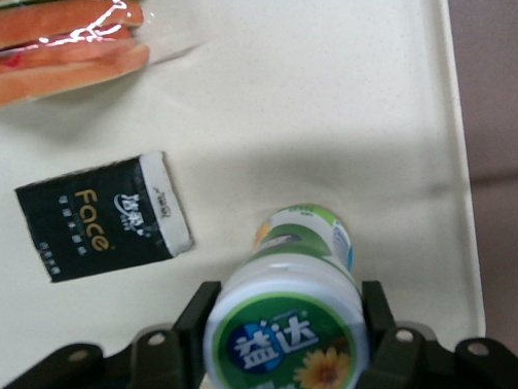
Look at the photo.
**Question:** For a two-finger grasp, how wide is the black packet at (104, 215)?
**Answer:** Maybe 5.2 centimetres.

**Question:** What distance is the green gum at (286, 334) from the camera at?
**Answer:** The green gum at (286, 334) sits about 12.6 centimetres away.

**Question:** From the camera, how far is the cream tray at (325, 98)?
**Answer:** Depth: 19.8 centimetres.

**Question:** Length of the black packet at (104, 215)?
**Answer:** close to 7.5 centimetres

